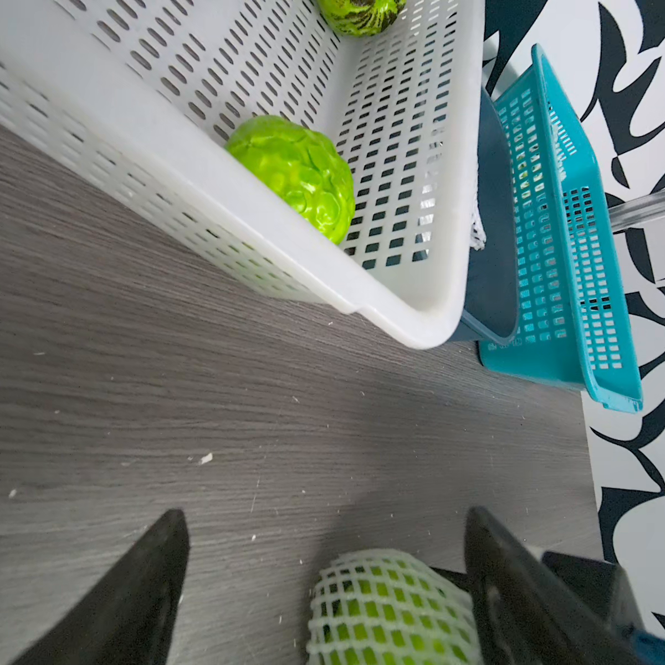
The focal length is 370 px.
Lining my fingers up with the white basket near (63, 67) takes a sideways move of 4.7 centimetres left.
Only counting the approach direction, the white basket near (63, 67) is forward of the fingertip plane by 1.9 centimetres.
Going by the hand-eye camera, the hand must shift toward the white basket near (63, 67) up.
